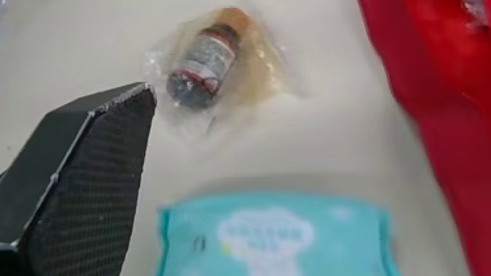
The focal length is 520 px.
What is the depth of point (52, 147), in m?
0.07
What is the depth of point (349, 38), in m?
0.30
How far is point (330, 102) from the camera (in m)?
0.28
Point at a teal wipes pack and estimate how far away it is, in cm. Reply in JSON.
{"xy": [259, 256], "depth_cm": 20.4}
